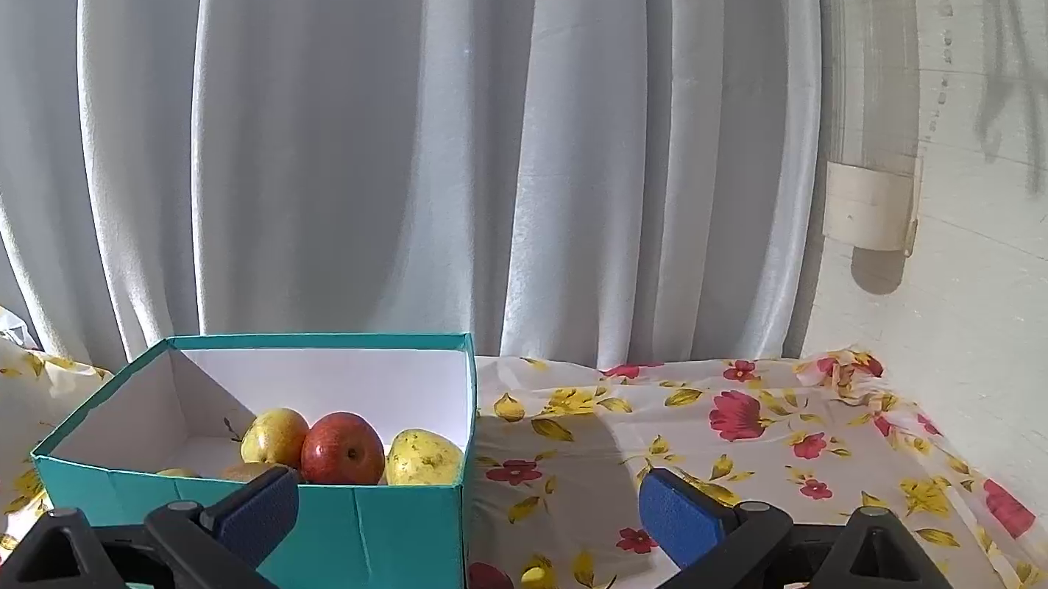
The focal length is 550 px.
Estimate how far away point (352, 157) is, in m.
0.53
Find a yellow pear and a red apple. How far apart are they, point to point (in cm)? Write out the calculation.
Yellow pear: pixel (420, 457), depth ≈ 38.3 cm
Red apple: pixel (342, 450), depth ≈ 39.9 cm
Difference across the image ≈ 6.0 cm
Depth difference = 39.9 - 38.3 = 1.6 cm
Total distance = sqrt(difference across the image^2 + depth difference^2) = sqrt(6.0^2 + 1.6^2) = 6.2 cm
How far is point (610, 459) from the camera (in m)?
0.47
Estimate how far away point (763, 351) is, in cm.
64.0
